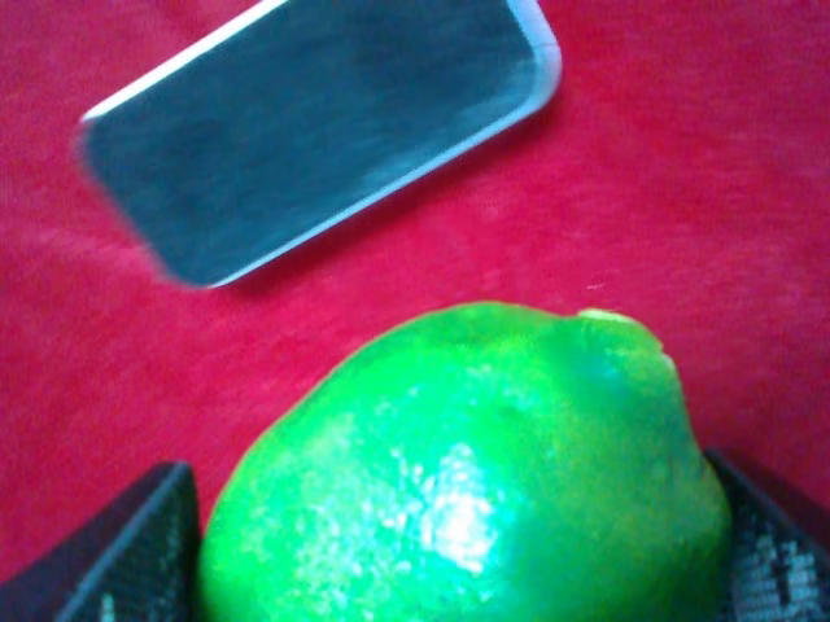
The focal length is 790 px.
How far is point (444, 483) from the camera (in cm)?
7.7
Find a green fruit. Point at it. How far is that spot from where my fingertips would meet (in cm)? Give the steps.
Where the fingertips would meet: at (434, 508), depth ≈ 12.0 cm
Green fruit: at (497, 465), depth ≈ 7.7 cm
Forward = object depth − fingertip depth = 7.7 − 12.0 = -4.3 cm
Right of the fingertips ≈ 0.5 cm
Down from the fingertips ≈ -1.5 cm
Total distance = √(forward² + right² + down²) = √((-4.3)² + 0.5² + (-1.5)²) = 4.6 cm
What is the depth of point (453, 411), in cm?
8.2
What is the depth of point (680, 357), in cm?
26.2
